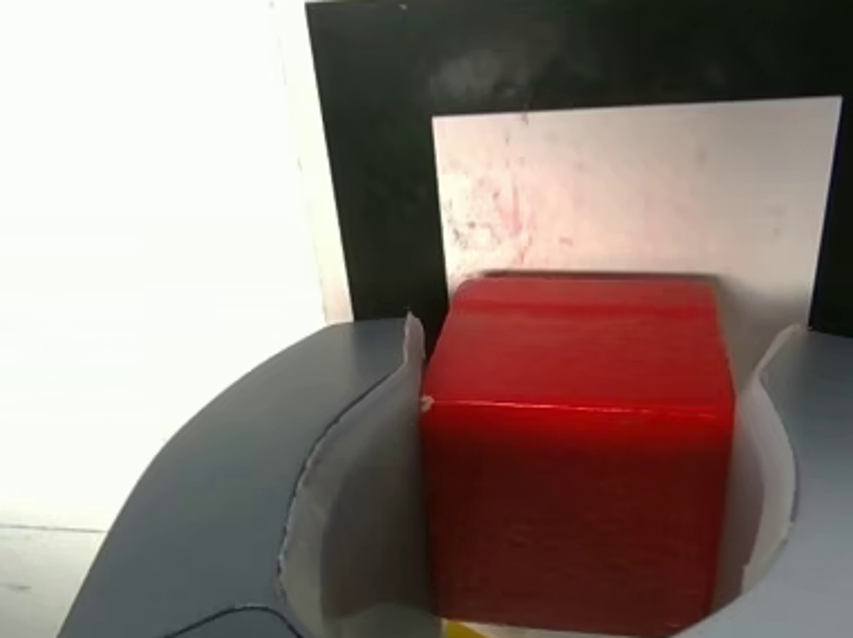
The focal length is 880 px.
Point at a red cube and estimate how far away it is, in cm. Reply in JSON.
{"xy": [576, 408], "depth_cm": 11.0}
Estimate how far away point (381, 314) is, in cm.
16.1
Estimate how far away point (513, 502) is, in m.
0.117
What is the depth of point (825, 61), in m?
0.125
